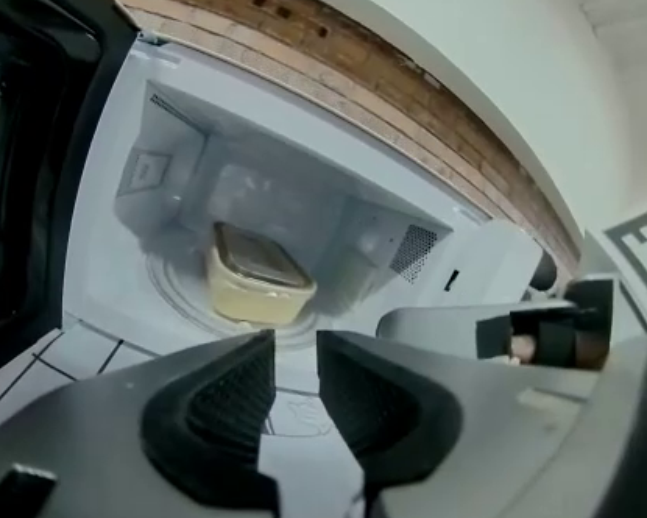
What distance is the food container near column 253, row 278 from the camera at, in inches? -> 8.4 in
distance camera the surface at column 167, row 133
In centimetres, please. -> 19.1 cm
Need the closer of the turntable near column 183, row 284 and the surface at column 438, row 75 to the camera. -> the turntable near column 183, row 284
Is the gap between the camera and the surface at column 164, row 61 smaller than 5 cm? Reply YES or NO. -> NO
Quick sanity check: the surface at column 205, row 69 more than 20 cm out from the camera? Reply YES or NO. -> NO
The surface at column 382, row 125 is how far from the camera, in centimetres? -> 59.5 cm
